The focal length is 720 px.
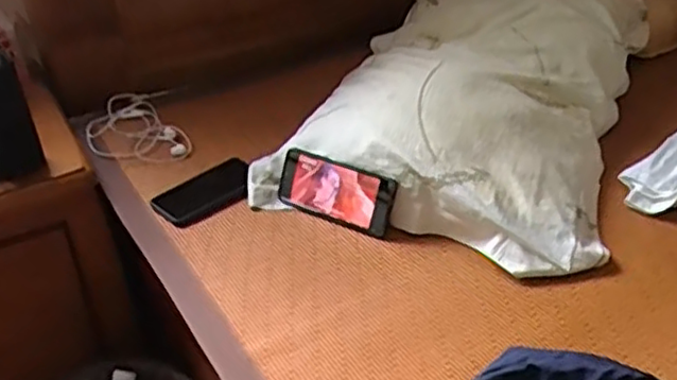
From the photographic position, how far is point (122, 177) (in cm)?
102.8

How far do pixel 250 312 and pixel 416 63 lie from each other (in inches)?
17.74

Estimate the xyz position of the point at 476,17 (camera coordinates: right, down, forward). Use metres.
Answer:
(0.231, -0.287, 1.192)

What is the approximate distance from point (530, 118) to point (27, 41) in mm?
823

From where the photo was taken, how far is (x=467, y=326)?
80.3 cm

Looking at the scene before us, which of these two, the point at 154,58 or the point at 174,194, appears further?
the point at 154,58

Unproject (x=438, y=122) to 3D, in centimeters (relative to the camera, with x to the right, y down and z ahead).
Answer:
(13.2, -8.8, 94.0)

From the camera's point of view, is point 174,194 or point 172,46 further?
point 172,46

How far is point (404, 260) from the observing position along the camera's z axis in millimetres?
901

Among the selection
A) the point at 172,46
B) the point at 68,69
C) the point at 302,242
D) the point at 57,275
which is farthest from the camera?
the point at 68,69

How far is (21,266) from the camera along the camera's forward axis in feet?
3.275

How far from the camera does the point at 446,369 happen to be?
2.473ft

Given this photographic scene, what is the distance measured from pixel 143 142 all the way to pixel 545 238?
24.21 inches

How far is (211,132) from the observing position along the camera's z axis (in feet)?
3.645

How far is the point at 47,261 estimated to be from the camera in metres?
1.018

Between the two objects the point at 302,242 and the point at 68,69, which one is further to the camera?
the point at 68,69

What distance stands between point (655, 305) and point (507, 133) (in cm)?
28.5

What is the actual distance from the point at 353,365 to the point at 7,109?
0.576 m

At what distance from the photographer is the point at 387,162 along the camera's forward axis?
92.7 cm

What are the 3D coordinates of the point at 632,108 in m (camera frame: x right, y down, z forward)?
(0.475, -0.131, 1.155)

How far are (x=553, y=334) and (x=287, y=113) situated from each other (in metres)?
0.563

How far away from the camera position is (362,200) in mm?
938

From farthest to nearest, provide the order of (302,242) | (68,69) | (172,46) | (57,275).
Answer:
1. (68,69)
2. (172,46)
3. (57,275)
4. (302,242)
